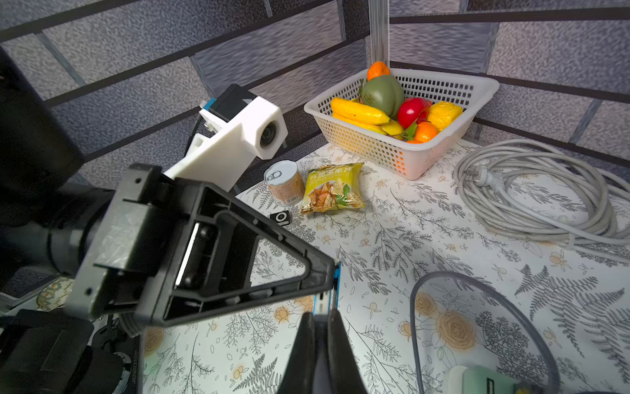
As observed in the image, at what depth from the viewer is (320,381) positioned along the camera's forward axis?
0.223 ft

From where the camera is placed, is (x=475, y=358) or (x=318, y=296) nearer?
(x=318, y=296)

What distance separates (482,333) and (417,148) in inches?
9.55

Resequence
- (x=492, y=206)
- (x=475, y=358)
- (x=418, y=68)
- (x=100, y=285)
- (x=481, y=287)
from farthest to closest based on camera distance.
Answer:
(x=418, y=68)
(x=492, y=206)
(x=481, y=287)
(x=475, y=358)
(x=100, y=285)

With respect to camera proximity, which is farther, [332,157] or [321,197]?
[332,157]

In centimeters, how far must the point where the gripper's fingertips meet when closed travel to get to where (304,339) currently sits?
2.0

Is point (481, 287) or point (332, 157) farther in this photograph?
point (332, 157)

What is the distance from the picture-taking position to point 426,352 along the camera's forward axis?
26.0 centimetres

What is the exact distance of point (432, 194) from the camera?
41.2 cm

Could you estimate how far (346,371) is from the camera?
0.064 m

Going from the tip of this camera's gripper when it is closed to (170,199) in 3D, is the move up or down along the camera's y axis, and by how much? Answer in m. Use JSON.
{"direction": "up", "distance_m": 0.050}

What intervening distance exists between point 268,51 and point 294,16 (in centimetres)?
9.0

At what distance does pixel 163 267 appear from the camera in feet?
0.336

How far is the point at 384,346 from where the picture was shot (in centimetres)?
27.3

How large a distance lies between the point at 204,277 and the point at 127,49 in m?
0.468

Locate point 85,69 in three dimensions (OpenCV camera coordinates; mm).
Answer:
(-384, -199, 364)

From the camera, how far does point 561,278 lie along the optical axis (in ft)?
0.915

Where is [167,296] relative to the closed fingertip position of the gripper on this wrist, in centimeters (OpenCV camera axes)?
(-6.7, -1.0, 0.3)

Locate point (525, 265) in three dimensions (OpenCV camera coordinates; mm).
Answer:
(281, 84, 298)

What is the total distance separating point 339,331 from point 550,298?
339 millimetres

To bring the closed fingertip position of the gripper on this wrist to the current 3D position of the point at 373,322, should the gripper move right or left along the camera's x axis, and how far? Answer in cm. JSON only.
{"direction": "right", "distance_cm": 7.3}

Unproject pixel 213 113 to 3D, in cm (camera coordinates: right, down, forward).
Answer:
(-7.5, -5.7, 15.8)

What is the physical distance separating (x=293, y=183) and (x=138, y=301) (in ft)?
1.188

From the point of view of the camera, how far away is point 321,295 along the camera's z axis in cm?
11.7

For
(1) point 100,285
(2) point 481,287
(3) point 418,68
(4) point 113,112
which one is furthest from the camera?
(3) point 418,68

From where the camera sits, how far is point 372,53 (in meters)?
0.620

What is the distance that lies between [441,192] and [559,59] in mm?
260
